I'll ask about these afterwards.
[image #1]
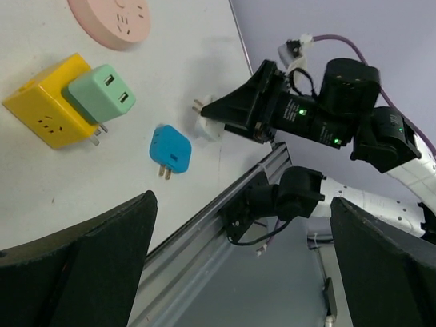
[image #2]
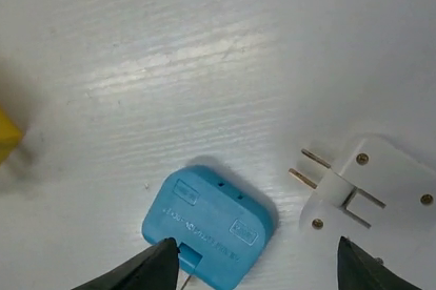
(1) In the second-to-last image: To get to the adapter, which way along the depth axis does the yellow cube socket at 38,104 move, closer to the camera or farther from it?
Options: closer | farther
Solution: farther
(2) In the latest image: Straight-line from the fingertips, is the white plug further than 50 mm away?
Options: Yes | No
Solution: Yes
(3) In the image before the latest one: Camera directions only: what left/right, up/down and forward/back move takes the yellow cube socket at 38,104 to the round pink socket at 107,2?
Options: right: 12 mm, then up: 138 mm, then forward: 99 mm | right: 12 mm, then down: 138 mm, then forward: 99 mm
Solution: right: 12 mm, then up: 138 mm, then forward: 99 mm
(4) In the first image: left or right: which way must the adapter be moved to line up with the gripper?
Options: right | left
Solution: right
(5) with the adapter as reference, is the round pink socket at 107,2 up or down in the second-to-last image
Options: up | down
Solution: up
